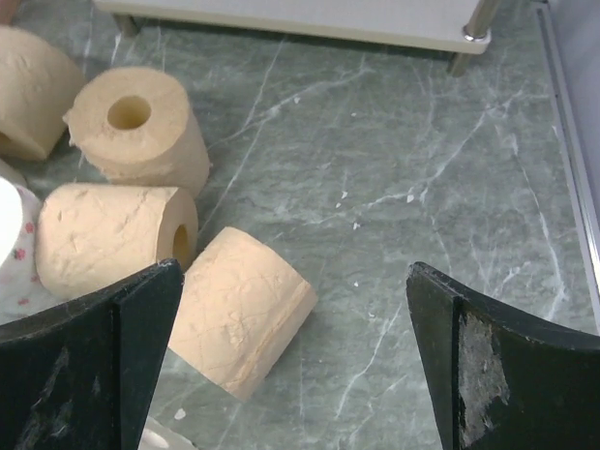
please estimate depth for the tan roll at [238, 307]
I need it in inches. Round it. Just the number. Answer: 12
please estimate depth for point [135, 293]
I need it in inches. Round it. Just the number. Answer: 4
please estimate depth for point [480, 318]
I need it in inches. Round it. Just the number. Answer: 4
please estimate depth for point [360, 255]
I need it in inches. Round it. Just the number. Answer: 17
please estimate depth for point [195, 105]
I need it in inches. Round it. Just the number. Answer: 20
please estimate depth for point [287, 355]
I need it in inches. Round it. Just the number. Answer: 15
